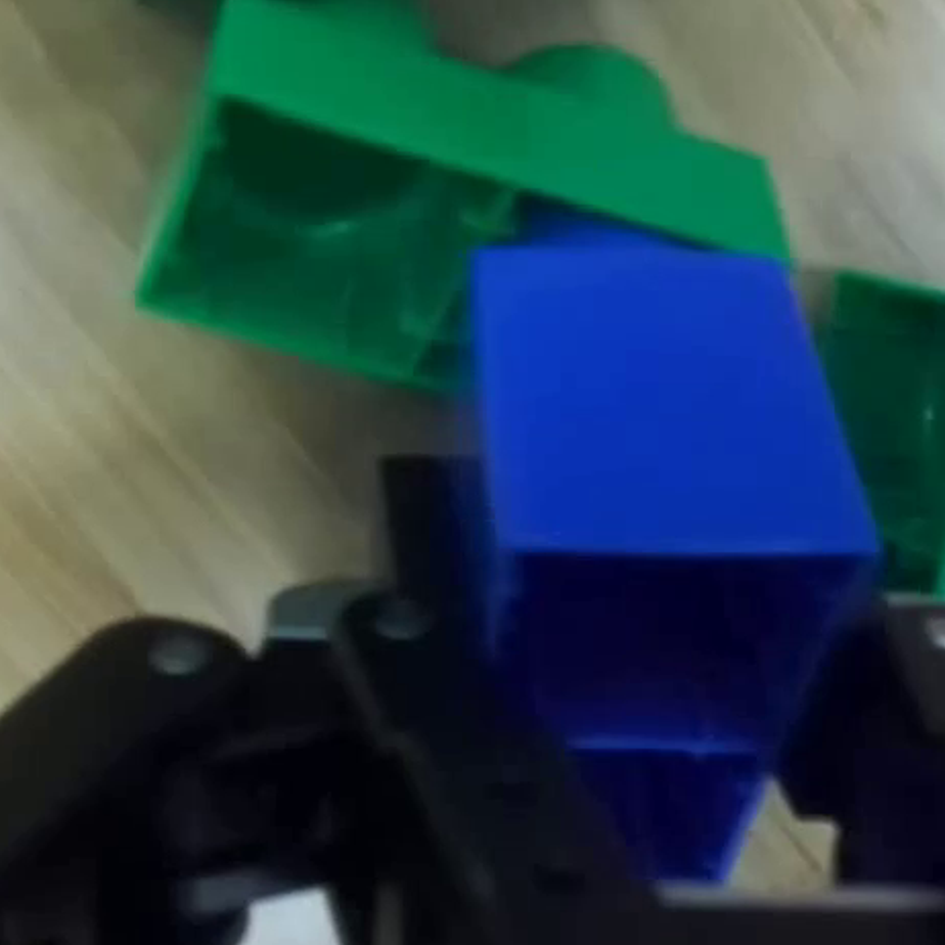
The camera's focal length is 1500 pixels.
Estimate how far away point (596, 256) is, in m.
0.145
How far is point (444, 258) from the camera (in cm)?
15.3
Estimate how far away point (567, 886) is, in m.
0.088
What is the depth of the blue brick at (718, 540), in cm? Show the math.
Real size ≈ 3.2 cm
Opposite edges: (485, 554), (873, 531)
Apparent size = √((873 − 485)² + (554 − 531)²) = 389 px
Depth = focal length × real size / apparent size = 1500 × 3.2 / 389 = 12.3 cm
